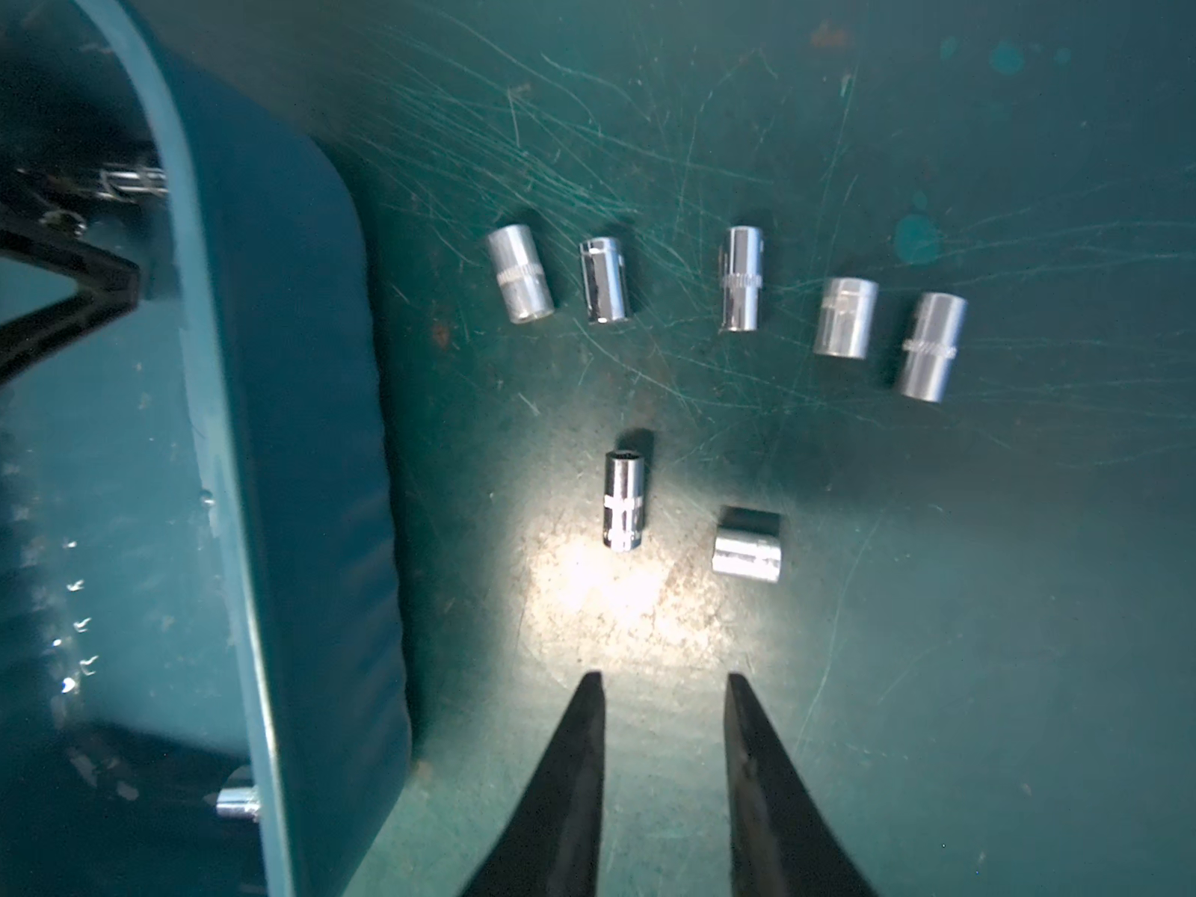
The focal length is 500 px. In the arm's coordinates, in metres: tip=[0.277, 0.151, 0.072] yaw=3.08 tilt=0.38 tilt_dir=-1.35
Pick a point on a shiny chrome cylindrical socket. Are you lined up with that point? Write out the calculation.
Shiny chrome cylindrical socket: pixel (929, 347)
Spot straight below the gripper: (674, 588)
Offset right in the image: about 0.066 m
Offset up in the image: about 0.068 m
Image right, in the arm's axes = (cos(yaw), sin(yaw)) = (cos(3.08), sin(3.08)) = (-0.998, 0.062)
Image up, in the arm's axes = (-sin(yaw), cos(yaw)) = (-0.062, -0.998)
Move = offset right * image right + offset up * image up = 0.066 * (-0.998, 0.062) + 0.068 * (-0.062, -0.998) = (-0.070, -0.064) m
Target = tip + move = (0.277, 0.151) + (-0.070, -0.064) = (0.207, 0.087) m
Distance to move = sqrt((-0.070)^2 + (-0.064)^2) = 0.095 m
Lined up (within 0.02 m)? 0.095 >= 0.02, so no
